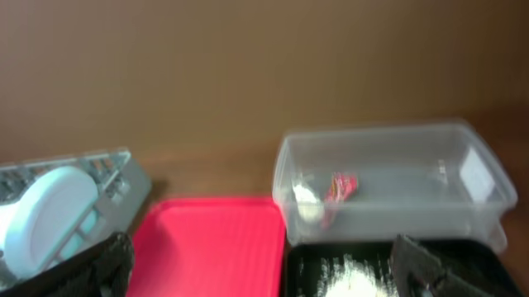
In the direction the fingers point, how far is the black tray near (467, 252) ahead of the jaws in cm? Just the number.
20.5
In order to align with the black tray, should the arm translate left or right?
right
